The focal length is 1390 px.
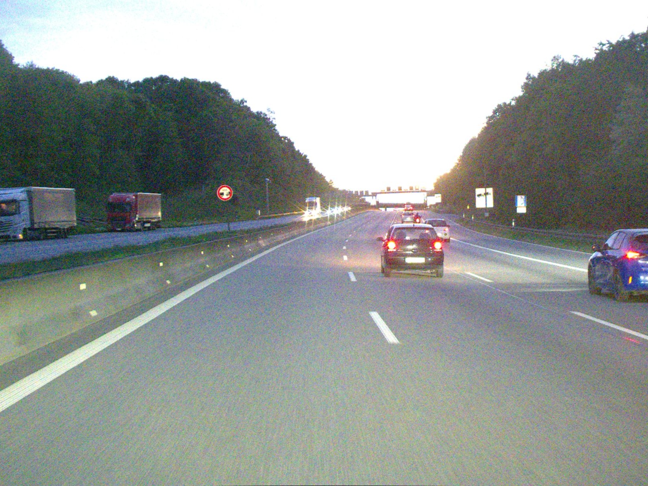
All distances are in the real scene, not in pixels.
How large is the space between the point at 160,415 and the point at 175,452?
171cm

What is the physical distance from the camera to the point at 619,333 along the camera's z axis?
19433 mm

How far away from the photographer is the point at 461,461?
903cm

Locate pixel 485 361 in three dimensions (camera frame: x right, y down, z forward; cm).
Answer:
(178, 131, 1534)

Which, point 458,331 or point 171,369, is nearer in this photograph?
point 171,369

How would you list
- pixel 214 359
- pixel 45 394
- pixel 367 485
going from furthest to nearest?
pixel 214 359 → pixel 45 394 → pixel 367 485

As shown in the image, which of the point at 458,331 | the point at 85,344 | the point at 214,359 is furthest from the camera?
the point at 458,331

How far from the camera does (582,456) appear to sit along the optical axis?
9222 mm

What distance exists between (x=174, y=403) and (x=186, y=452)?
242 centimetres

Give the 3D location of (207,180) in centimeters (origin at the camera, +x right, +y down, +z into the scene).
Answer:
(-561, -299, 6700)

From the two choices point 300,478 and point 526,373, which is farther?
point 526,373

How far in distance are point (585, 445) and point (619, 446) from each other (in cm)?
26

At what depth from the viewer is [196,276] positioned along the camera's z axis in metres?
34.5

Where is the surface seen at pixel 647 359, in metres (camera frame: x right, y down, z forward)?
(3.70, 1.32, 15.89)

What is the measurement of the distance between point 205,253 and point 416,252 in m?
6.51

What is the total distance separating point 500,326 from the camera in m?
20.5

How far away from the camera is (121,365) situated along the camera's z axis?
14769mm

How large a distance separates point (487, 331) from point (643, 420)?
859cm

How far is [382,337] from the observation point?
18572 mm

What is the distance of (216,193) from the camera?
6715cm

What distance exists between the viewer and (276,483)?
8.11 meters

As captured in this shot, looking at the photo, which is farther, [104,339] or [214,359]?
[104,339]

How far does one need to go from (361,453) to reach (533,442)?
1.32m
